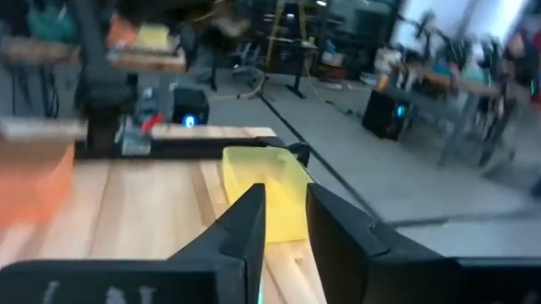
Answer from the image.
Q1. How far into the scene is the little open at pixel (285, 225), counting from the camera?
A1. 0.43 m

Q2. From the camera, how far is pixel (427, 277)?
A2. 0.05 m

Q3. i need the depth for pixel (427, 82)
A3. 3.53 m

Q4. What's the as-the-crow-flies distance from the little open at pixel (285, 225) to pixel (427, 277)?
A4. 0.39 m

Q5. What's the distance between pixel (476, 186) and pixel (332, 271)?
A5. 3.23 m

